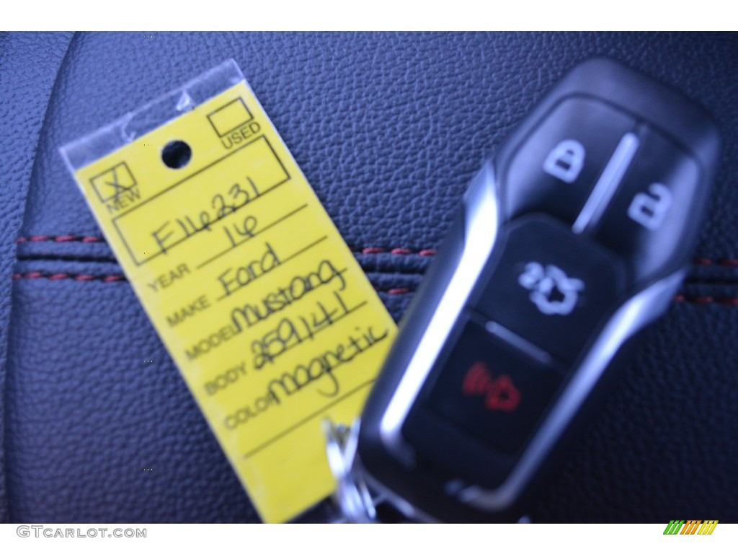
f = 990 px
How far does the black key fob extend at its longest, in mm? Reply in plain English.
It's about 81 mm long.

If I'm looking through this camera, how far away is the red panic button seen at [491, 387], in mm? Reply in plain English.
159 mm from the camera.

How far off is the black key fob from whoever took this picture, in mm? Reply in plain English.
It's roughly 160 mm from the lens.

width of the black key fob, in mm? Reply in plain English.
34 mm wide.

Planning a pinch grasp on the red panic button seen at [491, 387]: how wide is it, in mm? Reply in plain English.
Around 19 mm, I'd say.

